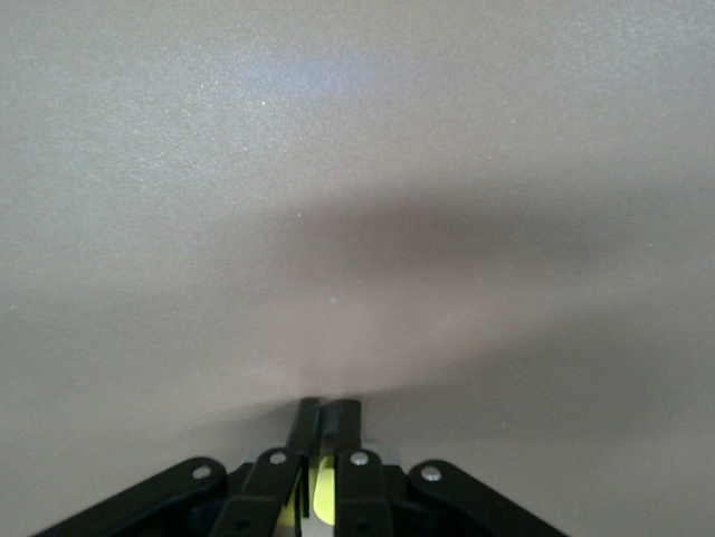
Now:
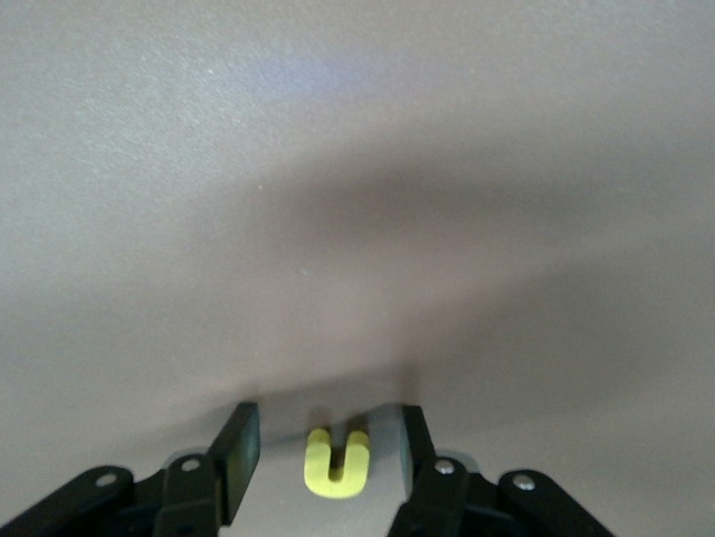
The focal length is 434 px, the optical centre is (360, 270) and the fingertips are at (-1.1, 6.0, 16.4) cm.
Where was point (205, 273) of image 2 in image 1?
[237, 292]
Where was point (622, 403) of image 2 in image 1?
[636, 450]
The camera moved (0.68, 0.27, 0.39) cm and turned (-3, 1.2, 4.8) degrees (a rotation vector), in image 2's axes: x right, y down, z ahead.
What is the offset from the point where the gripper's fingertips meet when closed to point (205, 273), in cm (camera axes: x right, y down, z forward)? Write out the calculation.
In image 1: (237, 292)
Lens distortion: small
Corrected for the turn = (237, 292) rotated by (3, -1.2, -4.8) degrees = (229, 280)
Disparity in x = 229 − 205 = 24 px
Pixels from centre = 229 − 360 = -131 px
Depth = (focal length × move right − pixels from centre × move ahead) ÷ disparity = (434 × 0.68 − (-131) × 0.39) ÷ 24 = (295.12 − (-51.09)) ÷ 24 = 346.21 ÷ 24 = 14.4 cm
Right of the camera = (x − centre x) × depth ÷ focal length = (205 − 360) × 14.4 ÷ 434 = -5.1 cm
Down from the camera = (y − centre y) × depth ÷ focal length = (273 − 270) × 14.4 ÷ 434 = 0.1 cm
From the fingertips = (right, down, depth) − fingertips = (-5.1, 0.1, 14.4) − (-1.1, 6.0, 16.4) = (-4.0, -5.9, -2.0) cm
Is that point where the fingertips would close? no
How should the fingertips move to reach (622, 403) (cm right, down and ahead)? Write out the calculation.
In image 1: (636, 450)
Lens distortion: small
Corrected for the turn = (636, 450) rotated by (3, -1.2, -4.8) degrees = (631, 399)
Disparity in x = 631 − 622 = 9 px, too small to triangulate
Depth by eye ≈ 16.1 cm
Right of the camera ≈ 9.9 cm
Down from the camera ≈ 5.0 cm
From the fingertips = (right, down, depth) − fingertips = (9.9, 5.0, 16.1) − (-1.1, 6.0, 16.4) = (11.0, -1.0, -0.3) cm
Is that point where the fingertips would close? no
